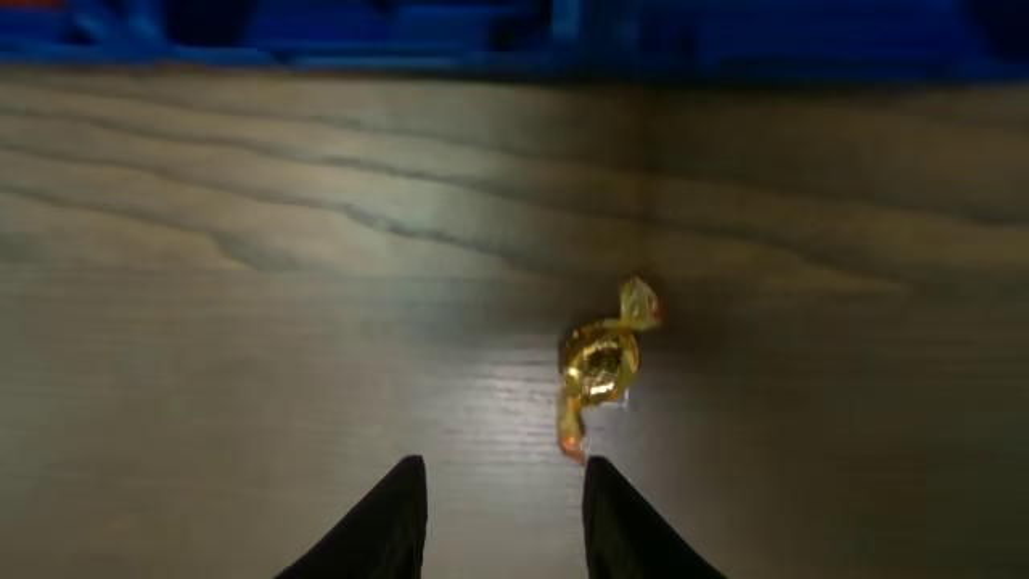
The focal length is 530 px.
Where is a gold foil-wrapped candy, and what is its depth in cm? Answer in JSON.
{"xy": [598, 348], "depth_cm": 15.1}
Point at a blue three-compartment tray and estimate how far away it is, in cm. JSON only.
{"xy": [848, 41], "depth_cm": 11.7}
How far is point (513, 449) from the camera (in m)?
0.173
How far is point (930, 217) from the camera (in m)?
0.151
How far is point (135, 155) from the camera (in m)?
0.165
